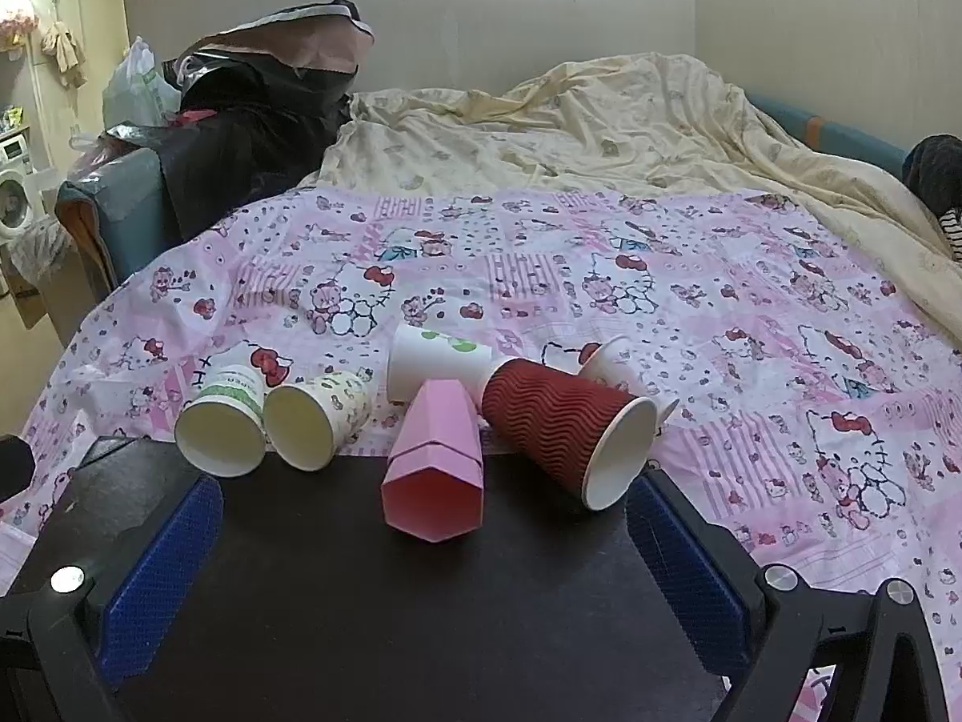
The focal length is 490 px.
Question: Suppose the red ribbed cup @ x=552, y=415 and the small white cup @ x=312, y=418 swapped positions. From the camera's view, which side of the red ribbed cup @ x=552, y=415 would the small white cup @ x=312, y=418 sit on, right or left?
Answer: right

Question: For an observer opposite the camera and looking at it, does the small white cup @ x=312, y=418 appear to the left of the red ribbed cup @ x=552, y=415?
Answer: no

